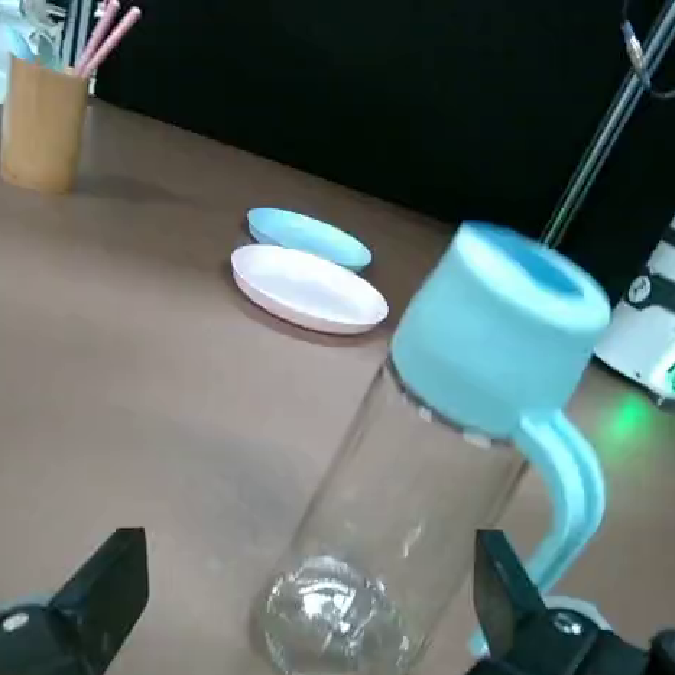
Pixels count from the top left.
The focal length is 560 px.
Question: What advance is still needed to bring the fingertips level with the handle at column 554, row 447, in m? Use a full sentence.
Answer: The gripper's remaining advance to be level with the handle at column 554, row 447 is 0.028 m.

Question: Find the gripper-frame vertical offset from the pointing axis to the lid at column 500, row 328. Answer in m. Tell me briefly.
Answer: Move 0.056 m up.

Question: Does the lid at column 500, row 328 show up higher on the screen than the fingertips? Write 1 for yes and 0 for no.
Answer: 1.

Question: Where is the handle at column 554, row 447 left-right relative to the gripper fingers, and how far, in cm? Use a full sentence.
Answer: In the left-right direction, the handle at column 554, row 447 is displaced from the claw by 7.6 cm right.

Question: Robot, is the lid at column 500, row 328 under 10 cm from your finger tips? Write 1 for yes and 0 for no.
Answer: 1

